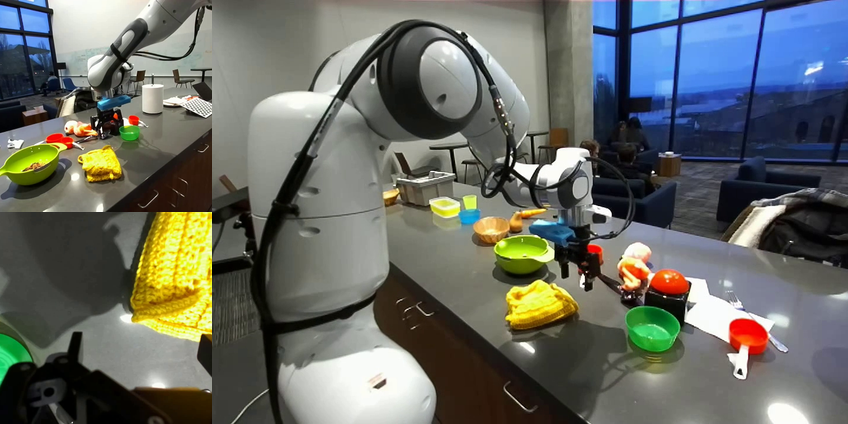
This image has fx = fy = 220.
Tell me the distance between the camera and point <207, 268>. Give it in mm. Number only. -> 193
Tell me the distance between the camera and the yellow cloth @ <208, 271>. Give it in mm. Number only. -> 194
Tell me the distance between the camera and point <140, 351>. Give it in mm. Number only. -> 273
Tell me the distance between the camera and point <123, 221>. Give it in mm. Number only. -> 229
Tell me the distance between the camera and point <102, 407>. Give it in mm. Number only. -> 81
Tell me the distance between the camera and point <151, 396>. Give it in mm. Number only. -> 91
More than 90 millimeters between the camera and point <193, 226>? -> yes
